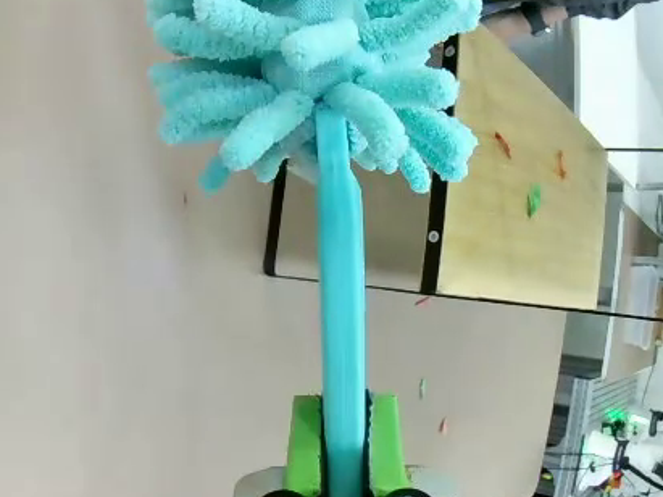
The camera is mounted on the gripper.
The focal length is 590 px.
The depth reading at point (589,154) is 61.1 centimeters.
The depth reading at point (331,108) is 12.1 centimeters.
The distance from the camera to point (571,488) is 181.9 centimeters.
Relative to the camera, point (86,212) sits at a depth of 35.3 centimeters.
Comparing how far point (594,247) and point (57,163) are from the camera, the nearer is point (57,163).
